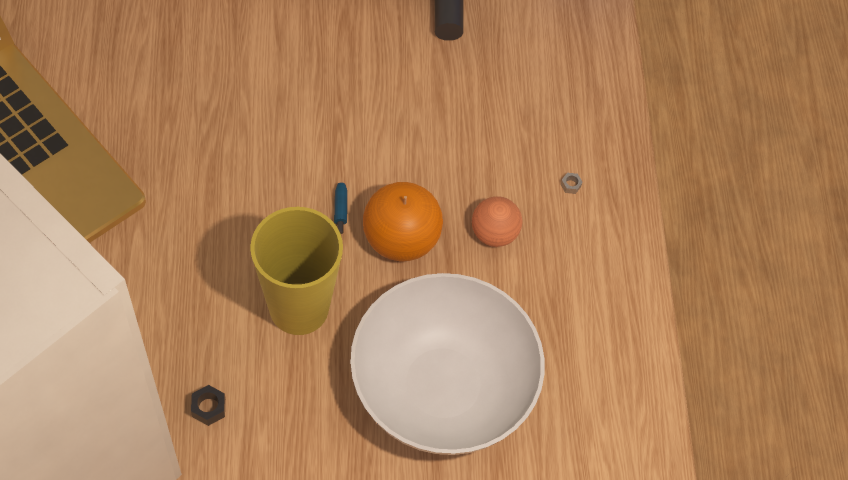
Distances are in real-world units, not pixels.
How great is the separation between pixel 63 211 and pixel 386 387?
0.311 meters

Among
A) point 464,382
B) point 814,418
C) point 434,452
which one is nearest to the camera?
point 434,452

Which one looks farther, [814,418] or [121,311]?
[814,418]

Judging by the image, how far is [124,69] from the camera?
122.2cm

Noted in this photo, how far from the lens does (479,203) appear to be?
1147mm

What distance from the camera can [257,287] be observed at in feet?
3.704

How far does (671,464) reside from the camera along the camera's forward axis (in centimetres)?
107.9

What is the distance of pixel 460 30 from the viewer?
1247mm

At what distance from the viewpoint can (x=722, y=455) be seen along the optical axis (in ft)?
5.895

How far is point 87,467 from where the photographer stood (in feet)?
2.905

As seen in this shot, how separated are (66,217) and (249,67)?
0.220 m

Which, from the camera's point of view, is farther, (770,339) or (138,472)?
(770,339)

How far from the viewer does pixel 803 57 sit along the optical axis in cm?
211.5

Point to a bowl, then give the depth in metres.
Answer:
(447,363), 1.103 metres

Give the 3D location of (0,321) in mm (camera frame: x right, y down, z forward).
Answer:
(-229, 44, 734)

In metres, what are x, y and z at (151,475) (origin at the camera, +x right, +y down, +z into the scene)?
(-0.198, 0.172, 0.988)

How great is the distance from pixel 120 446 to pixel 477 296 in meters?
0.327

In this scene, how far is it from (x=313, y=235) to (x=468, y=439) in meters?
0.201
